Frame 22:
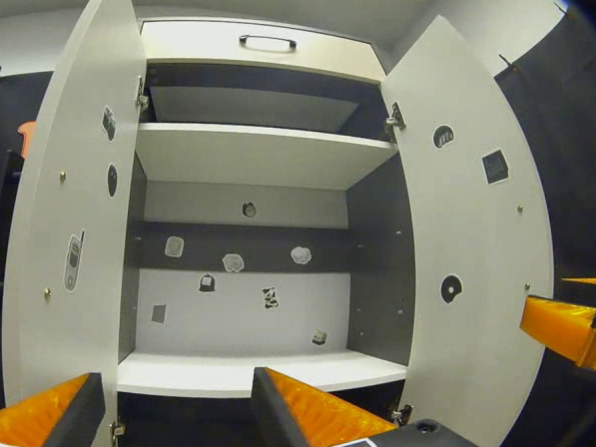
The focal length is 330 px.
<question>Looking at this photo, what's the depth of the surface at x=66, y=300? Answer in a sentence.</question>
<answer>The distance from the camera to the surface at x=66, y=300 is 19.5 centimeters.</answer>
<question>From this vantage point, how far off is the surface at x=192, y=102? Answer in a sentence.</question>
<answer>Measured from the camera, the surface at x=192, y=102 is 68.1 centimeters away.</answer>
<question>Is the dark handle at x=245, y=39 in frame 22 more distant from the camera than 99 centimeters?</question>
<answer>no</answer>
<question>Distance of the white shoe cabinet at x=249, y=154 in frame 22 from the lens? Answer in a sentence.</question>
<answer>The white shoe cabinet at x=249, y=154 in frame 22 sits 61.6 centimeters from the camera.</answer>
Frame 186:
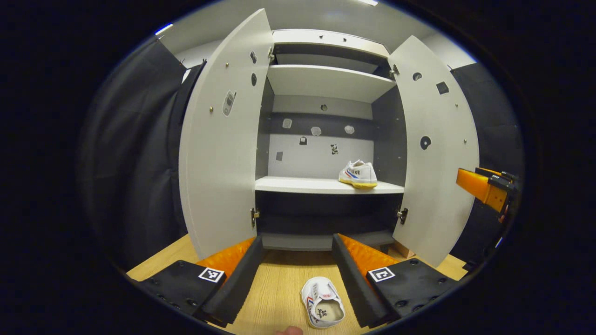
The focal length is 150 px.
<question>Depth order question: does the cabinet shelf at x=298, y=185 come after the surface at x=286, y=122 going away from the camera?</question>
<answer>no</answer>
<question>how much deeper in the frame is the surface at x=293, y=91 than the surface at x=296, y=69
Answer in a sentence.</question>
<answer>Taking the surface at x=296, y=69 as the reference, the surface at x=293, y=91 is farther away by 18.5 centimeters.</answer>
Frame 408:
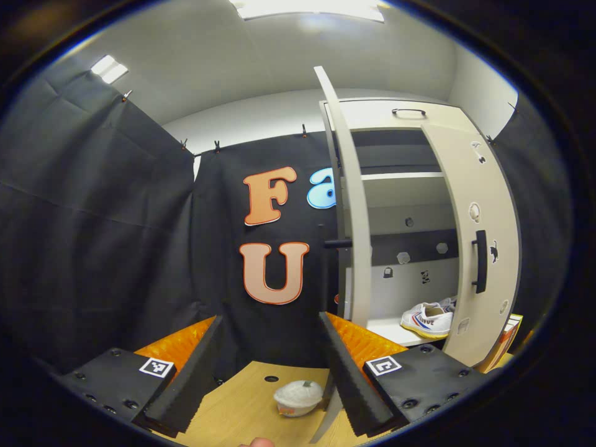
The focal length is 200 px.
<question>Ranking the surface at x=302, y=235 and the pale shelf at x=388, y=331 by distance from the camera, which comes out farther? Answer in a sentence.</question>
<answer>Given the surface at x=302, y=235 and the pale shelf at x=388, y=331, the farther one from the lens is the surface at x=302, y=235.</answer>
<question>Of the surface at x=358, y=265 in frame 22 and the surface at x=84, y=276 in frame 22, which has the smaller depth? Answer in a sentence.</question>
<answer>Depth-wise, of the surface at x=358, y=265 in frame 22 and the surface at x=84, y=276 in frame 22, the nearer is the surface at x=84, y=276 in frame 22.</answer>
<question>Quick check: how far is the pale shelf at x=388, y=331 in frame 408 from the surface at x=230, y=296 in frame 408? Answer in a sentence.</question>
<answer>The actual distance between the pale shelf at x=388, y=331 in frame 408 and the surface at x=230, y=296 in frame 408 is close to 75.7 centimeters.</answer>
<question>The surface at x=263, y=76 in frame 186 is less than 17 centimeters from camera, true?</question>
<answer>no</answer>
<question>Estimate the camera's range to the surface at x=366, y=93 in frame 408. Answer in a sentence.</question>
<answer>The depth of the surface at x=366, y=93 in frame 408 is 167.9 centimeters.</answer>
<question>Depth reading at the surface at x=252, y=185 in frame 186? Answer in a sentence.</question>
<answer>The distance from the camera to the surface at x=252, y=185 in frame 186 is 38.9 centimeters.</answer>
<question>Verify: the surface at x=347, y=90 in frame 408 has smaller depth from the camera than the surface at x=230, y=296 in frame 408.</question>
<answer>no</answer>
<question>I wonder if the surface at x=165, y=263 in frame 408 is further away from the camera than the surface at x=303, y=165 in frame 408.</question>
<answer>no</answer>
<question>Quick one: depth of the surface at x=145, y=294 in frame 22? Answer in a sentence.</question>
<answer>Measured from the camera, the surface at x=145, y=294 in frame 22 is 61.2 centimeters away.</answer>
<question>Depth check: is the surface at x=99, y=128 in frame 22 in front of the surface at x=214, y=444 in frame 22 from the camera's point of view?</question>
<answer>yes</answer>
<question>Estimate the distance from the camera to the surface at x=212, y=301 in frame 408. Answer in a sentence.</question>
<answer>The camera sees the surface at x=212, y=301 in frame 408 at a depth of 83.3 centimeters.</answer>
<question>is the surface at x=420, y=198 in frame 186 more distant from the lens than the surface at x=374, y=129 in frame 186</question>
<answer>no</answer>
